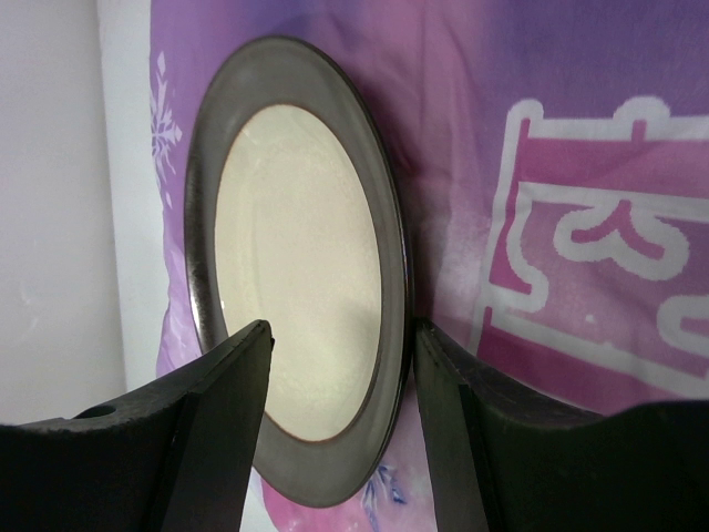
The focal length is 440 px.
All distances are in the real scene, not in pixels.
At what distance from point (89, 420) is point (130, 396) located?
19 mm

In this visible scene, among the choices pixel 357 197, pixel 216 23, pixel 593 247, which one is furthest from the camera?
pixel 216 23

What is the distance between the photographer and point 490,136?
5.32 inches

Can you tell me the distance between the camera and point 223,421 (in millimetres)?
93

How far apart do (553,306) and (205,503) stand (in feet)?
0.332

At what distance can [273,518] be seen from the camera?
0.271m

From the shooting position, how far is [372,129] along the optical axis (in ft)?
0.471

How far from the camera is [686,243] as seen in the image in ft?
0.327

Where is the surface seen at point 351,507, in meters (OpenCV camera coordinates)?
(-0.002, 0.117, 0.215)

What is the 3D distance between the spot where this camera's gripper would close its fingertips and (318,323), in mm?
71

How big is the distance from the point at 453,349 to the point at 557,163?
0.060 metres

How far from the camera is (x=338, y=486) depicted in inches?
7.45

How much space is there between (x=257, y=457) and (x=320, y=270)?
0.388ft

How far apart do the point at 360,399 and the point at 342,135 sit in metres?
0.112

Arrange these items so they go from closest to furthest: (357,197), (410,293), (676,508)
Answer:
(676,508) → (410,293) → (357,197)

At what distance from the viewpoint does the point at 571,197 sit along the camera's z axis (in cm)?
11.9

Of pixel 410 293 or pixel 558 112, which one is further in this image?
pixel 410 293

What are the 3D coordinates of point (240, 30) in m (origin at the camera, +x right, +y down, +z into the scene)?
(-0.066, -0.137, 0.248)

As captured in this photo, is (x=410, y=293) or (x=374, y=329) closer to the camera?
(x=410, y=293)

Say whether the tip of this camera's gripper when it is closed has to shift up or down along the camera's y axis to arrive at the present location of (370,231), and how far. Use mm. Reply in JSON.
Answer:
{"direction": "up", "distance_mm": 35}

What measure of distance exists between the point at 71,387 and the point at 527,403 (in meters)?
0.790

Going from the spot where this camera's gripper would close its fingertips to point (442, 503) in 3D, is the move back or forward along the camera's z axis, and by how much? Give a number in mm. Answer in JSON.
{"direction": "back", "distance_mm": 51}

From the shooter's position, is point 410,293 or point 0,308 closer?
point 410,293

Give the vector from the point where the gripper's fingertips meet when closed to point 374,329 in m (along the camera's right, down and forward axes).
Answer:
(0.013, 0.006, 0.034)

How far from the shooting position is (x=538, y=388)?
0.130 metres

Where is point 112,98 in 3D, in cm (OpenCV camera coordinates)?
(-31.7, -22.2, 56.2)

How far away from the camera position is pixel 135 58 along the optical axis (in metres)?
0.458
